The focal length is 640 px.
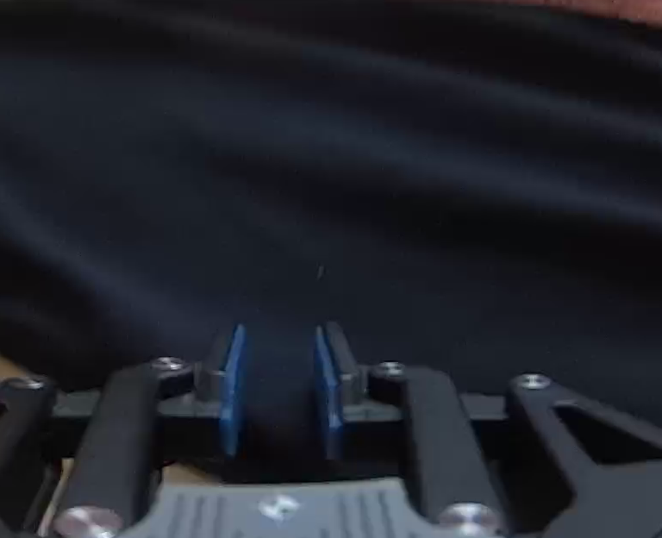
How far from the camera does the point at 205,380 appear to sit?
0.104 meters

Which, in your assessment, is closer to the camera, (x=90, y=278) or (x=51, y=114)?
(x=90, y=278)

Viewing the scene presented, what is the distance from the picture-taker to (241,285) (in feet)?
0.680

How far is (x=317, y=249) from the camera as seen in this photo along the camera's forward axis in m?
0.214

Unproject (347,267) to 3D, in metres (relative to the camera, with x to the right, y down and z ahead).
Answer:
(0.005, 0.000, 0.209)

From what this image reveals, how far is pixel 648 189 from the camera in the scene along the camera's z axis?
0.698ft

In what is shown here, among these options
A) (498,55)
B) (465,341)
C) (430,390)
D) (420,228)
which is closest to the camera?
(430,390)

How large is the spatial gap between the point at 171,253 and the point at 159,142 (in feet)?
0.191

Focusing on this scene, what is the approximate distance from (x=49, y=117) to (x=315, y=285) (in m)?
0.155

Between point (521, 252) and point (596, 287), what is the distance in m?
0.028

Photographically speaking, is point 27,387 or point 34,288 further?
point 34,288

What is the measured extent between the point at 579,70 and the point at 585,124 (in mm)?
29

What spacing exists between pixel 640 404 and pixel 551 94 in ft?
0.434

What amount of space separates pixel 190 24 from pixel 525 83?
0.155m

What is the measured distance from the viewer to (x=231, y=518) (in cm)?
6.0

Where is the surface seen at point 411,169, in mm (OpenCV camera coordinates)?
(29, -35, 230)

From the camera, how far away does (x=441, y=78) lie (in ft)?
0.827

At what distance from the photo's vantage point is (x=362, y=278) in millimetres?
206

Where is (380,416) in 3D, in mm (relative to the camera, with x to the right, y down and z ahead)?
(8, 22, 95)

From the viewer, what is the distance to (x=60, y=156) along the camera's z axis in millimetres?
254

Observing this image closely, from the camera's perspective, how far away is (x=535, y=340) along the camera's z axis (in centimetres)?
18.6

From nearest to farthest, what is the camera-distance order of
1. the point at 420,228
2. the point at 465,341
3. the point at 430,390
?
the point at 430,390, the point at 465,341, the point at 420,228

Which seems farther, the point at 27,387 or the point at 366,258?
the point at 366,258
